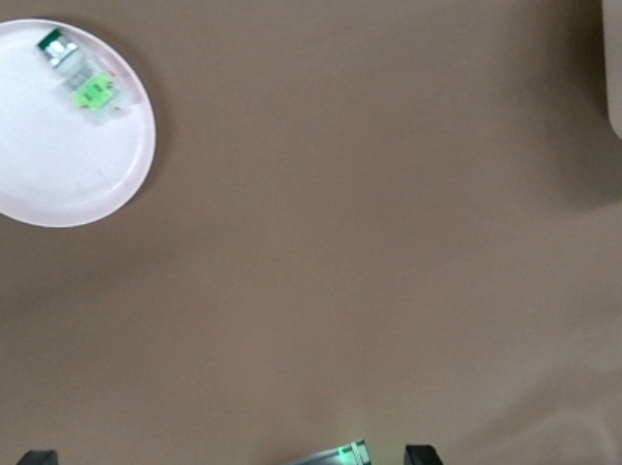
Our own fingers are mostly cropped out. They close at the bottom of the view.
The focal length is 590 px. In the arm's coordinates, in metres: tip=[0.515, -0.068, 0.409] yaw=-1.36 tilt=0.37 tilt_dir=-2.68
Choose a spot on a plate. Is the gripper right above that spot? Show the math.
Plate: pixel (51, 164)
Spot straight below the gripper: (216, 117)
Error right in the image ≈ -0.153 m
Error up in the image ≈ -0.037 m
Image right, in the arm's axes = (cos(yaw), sin(yaw)) = (cos(-1.36), sin(-1.36)) = (0.209, -0.978)
Image up, in the arm's axes = (-sin(yaw), cos(yaw)) = (0.978, 0.209)
Move = error right · image right + error up · image up = -0.153 · (0.209, -0.978) + (-0.037) · (0.978, 0.209) = (-0.068, 0.142) m
Goal = tip + move = (0.515, -0.068) + (-0.068, 0.142) = (0.447, 0.074) m
Length of the move = √((-0.068)² + 0.142²) = 0.157 m
Lined up (within 0.02 m)? 0.157 ≥ 0.02, so no
